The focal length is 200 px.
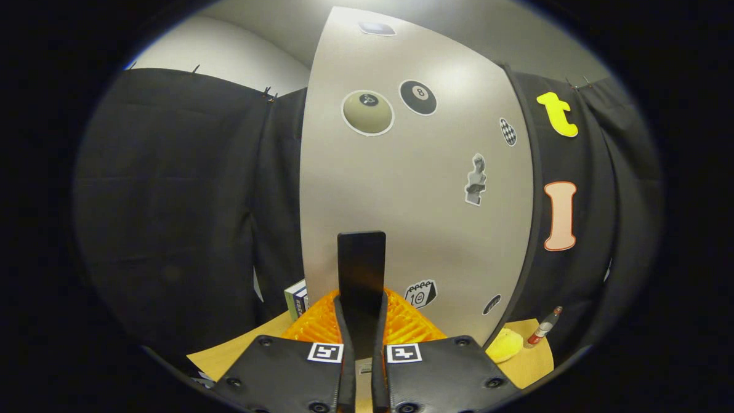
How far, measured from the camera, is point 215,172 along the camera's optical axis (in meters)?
0.78

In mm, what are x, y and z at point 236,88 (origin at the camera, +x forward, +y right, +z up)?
(810, -789, 823)

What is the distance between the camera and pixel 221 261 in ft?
2.52

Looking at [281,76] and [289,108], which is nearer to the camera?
[289,108]

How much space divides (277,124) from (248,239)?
73.2 cm

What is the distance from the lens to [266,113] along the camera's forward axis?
3.297ft

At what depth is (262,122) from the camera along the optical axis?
0.99 metres

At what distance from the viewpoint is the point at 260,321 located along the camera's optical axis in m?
0.87

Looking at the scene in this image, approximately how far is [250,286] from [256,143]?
903 millimetres

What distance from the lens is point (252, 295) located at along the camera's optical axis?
0.87 meters

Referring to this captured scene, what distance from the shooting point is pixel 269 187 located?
92.5cm

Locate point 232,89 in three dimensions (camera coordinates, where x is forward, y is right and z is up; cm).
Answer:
(79.0, -80.0, 80.3)

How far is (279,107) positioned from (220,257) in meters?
1.00

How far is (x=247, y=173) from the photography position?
92.4 centimetres

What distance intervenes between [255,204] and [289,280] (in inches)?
18.74

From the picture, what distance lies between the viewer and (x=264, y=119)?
3.269ft

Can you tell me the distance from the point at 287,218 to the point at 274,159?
365 mm

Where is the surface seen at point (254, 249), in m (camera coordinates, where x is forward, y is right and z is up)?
(0.932, -0.597, -0.259)

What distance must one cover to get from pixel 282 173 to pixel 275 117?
1.393 ft

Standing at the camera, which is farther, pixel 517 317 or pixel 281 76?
pixel 281 76

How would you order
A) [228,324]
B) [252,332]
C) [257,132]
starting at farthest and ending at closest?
1. [257,132]
2. [228,324]
3. [252,332]

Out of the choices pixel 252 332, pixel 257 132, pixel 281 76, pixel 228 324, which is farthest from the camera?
pixel 281 76
